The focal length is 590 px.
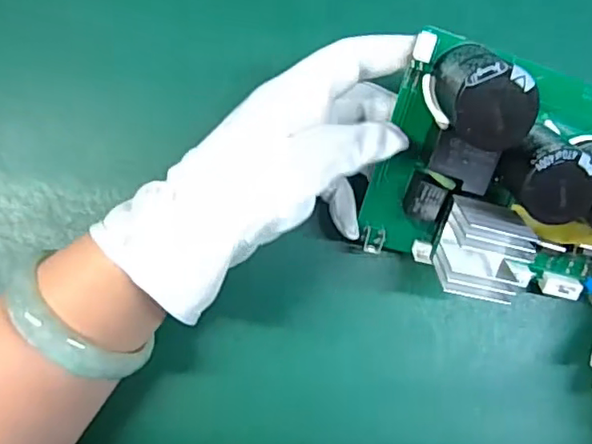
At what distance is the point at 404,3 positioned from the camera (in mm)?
345

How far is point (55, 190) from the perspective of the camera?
1.116 feet

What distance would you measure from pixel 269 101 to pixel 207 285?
82mm

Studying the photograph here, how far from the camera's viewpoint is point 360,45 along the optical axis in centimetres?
27.0

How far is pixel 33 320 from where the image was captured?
0.266m

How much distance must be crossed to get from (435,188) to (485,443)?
15.4cm

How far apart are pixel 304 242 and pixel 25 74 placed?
168 millimetres

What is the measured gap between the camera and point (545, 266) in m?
0.310

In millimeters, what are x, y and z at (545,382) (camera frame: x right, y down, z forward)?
(146, 94, 317)

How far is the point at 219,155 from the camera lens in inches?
10.29

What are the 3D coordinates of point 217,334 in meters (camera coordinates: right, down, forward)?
(-0.039, 0.063, 0.330)

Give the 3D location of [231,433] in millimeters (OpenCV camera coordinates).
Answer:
(-33, 118, 331)

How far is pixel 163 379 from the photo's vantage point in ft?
1.077

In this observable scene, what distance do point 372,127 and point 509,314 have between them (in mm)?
142

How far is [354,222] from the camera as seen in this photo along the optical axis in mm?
300

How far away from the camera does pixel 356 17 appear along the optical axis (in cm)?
34.5

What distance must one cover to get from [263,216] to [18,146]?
16.0 cm

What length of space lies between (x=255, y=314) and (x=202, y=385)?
0.048 m
